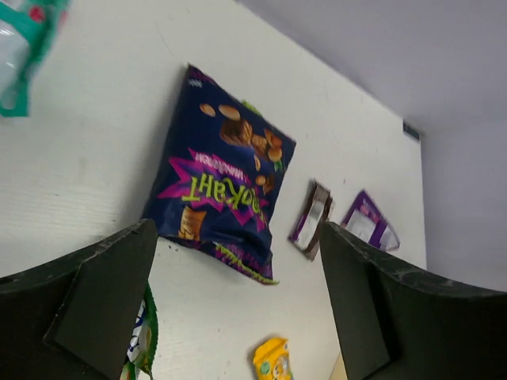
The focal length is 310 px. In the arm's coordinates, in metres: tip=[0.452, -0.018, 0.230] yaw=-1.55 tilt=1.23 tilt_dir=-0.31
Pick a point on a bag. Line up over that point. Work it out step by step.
Bag: at (226, 158)
Where the gripper would land: (99, 243)
Gap right in the image ≈ 0.098 m
Gap up in the image ≈ 0.091 m
Image right, in the arm's axes = (cos(yaw), sin(yaw)) = (cos(-1.55), sin(-1.55)) = (0.021, -1.000)
Image up, in the arm's axes = (-sin(yaw), cos(yaw)) = (1.000, 0.021)
Move = gap right * image right + gap up * image up = 0.098 * (0.021, -1.000) + 0.091 * (1.000, 0.021) = (0.093, -0.096) m
Target = tip + move = (0.452, -0.018) + (0.093, -0.096) = (0.545, -0.114) m
Length of the move = sqrt(0.093^2 + (-0.096)^2) = 0.134 m
Lined up already (within 0.02 m)? 0.134 >= 0.02, so no
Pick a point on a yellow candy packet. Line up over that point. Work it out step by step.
Yellow candy packet: at (272, 354)
Where the gripper would land: (99, 243)
Gap right in the image ≈ 0.230 m
Gap up in the image ≈ -0.139 m
Image right, in the arm's axes = (cos(yaw), sin(yaw)) = (cos(-1.55), sin(-1.55)) = (0.021, -1.000)
Image up, in the arm's axes = (-sin(yaw), cos(yaw)) = (1.000, 0.021)
Move = gap right * image right + gap up * image up = 0.230 * (0.021, -1.000) + (-0.139) * (1.000, 0.021) = (-0.134, -0.233) m
Target = tip + move = (0.452, -0.018) + (-0.134, -0.233) = (0.318, -0.251) m
Length of the move = sqrt((-0.134)^2 + (-0.233)^2) = 0.269 m
Lined up already (within 0.02 m)? 0.269 >= 0.02, so no
